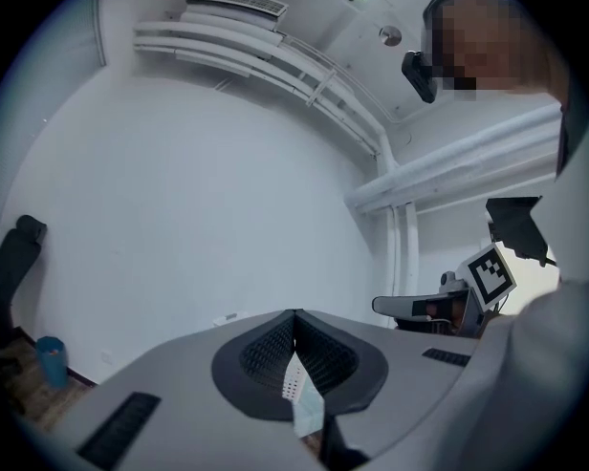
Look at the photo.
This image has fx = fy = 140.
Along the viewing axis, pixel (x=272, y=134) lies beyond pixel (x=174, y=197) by 16.8 inches.
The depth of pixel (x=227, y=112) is 38.0 inches.
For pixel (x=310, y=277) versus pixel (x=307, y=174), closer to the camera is pixel (x=310, y=277).
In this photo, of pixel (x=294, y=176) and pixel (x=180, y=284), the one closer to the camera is pixel (x=180, y=284).
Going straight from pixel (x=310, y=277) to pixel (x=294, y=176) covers 32.6 inches.
